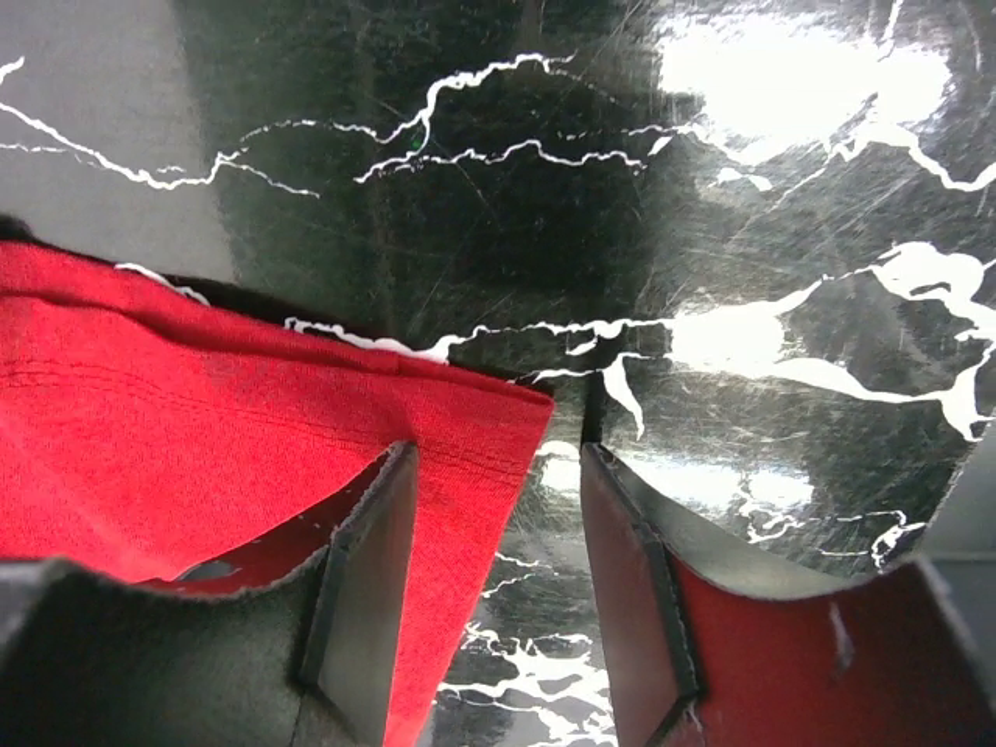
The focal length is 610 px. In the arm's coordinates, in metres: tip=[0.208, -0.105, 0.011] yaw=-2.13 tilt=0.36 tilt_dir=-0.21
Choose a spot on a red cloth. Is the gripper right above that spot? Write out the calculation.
Red cloth: at (171, 427)
Where the gripper would land: (497, 457)
Error right in the picture ≈ -0.082 m
Error up in the picture ≈ 0.007 m
Picture right, in the arm's axes = (cos(yaw), sin(yaw)) = (cos(-2.13), sin(-2.13)) = (-0.531, -0.848)
Picture up, in the arm's axes = (-sin(yaw), cos(yaw)) = (0.848, -0.531)
Move = error right * picture right + error up * picture up = -0.082 * (-0.531, -0.848) + 0.007 * (0.848, -0.531) = (0.049, 0.066) m
Target = tip + move = (0.208, -0.105) + (0.049, 0.066) = (0.257, -0.039) m
Length of the move = sqrt(0.049^2 + 0.066^2) = 0.082 m
Lined up (within 0.02 m)? 0.082 >= 0.02, so no
